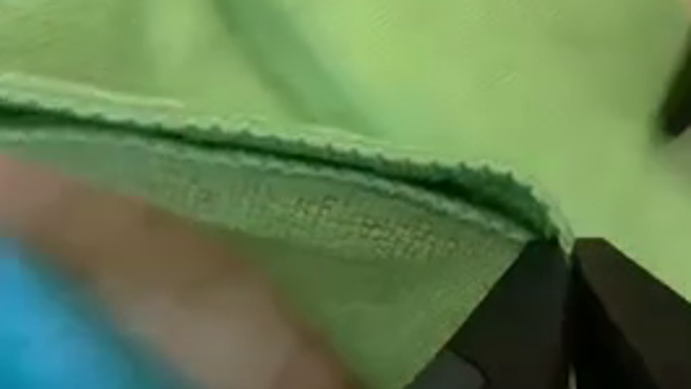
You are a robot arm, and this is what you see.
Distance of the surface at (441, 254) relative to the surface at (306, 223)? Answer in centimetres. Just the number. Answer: 2.5
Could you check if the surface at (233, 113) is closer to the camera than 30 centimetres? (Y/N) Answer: Y
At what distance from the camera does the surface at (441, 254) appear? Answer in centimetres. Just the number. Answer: 15.4
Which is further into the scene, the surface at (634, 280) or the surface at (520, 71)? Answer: surface at (520, 71)
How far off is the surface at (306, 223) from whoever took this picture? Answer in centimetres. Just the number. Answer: 15.7
